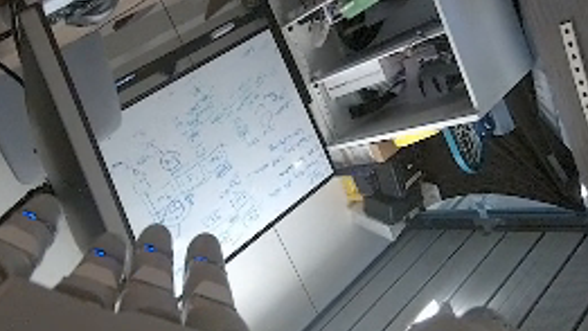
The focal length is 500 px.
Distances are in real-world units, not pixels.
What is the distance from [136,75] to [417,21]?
120.2 centimetres

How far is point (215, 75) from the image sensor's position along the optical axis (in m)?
2.152

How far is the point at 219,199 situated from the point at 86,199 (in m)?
1.609

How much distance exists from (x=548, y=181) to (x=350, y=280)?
1.096m

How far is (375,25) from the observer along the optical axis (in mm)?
2366

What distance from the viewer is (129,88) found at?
199.3cm

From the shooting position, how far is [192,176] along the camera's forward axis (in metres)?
2.103

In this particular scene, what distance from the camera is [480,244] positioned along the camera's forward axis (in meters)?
2.648

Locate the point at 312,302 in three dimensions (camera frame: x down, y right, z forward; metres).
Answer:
(0.691, 0.087, 2.674)

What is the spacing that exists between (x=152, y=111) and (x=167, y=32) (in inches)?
12.50

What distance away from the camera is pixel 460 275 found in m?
2.483

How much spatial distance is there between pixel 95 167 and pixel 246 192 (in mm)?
1689

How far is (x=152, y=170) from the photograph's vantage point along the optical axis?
2.019 metres

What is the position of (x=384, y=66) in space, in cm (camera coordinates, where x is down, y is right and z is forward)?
(-40.7, 39.6, 231.8)

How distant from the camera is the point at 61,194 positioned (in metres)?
0.635

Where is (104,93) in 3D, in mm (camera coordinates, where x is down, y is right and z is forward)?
(-214, -622, 1593)

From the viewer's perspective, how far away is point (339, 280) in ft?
9.097

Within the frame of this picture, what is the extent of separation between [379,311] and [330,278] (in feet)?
1.132
